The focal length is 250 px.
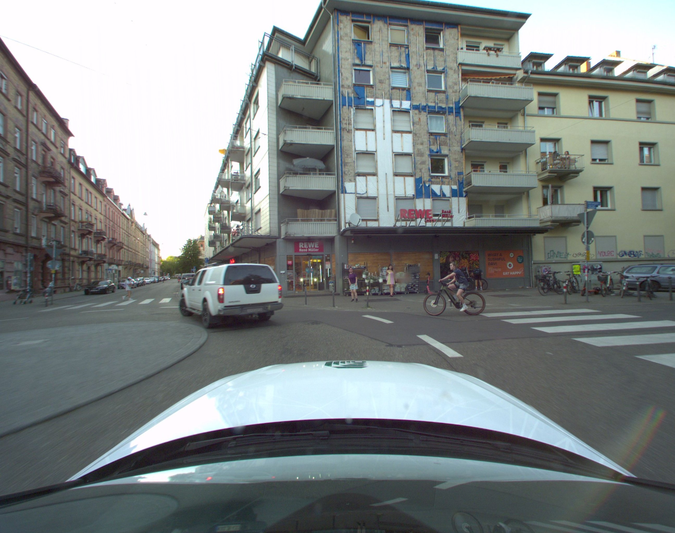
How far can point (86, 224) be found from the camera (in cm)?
3445

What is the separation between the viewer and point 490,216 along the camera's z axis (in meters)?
17.8

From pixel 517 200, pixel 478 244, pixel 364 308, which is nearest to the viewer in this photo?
pixel 364 308

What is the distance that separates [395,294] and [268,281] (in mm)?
8598

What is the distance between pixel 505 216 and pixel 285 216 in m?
15.3

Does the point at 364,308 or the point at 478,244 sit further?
the point at 478,244

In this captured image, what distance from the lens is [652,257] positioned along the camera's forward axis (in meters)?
17.8

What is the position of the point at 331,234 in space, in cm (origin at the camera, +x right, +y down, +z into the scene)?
(-61, -181, 1511)

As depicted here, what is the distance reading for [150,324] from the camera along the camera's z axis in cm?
741

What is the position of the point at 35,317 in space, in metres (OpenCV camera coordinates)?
(-12.64, 2.14, 10.41)

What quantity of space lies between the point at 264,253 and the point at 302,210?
4944 millimetres

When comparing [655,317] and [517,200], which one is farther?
[517,200]

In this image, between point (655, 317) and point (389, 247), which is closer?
point (655, 317)

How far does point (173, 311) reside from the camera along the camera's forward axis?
1061 centimetres

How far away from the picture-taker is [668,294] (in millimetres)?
11915

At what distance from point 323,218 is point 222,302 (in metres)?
9.80

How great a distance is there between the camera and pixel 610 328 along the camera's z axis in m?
5.87

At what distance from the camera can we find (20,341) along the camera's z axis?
5552 millimetres

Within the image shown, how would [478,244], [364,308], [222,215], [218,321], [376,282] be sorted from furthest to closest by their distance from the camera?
1. [222,215]
2. [478,244]
3. [376,282]
4. [364,308]
5. [218,321]

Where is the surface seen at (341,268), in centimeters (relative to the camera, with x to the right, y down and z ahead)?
(-6, 21, 1482)

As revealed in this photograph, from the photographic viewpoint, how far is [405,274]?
566 inches

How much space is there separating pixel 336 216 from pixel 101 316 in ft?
38.0

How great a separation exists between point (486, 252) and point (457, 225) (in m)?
2.54
